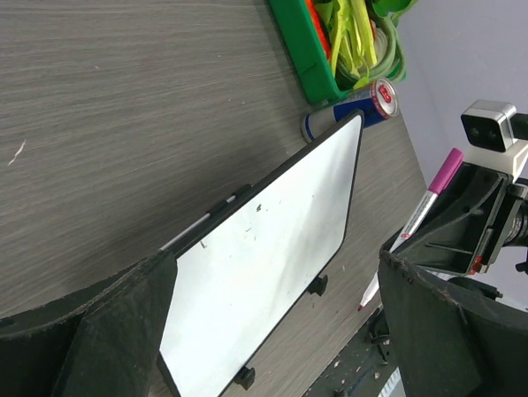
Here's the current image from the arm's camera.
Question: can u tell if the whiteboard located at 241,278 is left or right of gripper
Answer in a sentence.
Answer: The whiteboard located at 241,278 lies to the gripper's left.

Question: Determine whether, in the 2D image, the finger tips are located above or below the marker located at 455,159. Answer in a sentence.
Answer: In the 2D image, the finger tips are below the marker located at 455,159.

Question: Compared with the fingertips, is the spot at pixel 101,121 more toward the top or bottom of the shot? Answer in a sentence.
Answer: The spot at pixel 101,121 is nearer the top of the shot than the fingertips.

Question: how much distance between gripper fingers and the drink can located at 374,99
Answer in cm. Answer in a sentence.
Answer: Right now, the drink can located at 374,99 is 33.4 cm from the gripper tips.

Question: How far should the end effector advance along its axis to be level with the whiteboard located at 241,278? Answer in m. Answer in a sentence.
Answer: The whiteboard located at 241,278 lies ahead of the gripper tips, along the gripper axis, by 0.060 m.

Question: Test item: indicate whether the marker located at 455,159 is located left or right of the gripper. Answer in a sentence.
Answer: Relative to the gripper, the marker located at 455,159 is on the right.

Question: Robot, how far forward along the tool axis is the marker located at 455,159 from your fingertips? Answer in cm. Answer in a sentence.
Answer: The marker located at 455,159 lies ahead of the gripper tips, along the gripper axis, by 14.9 cm.

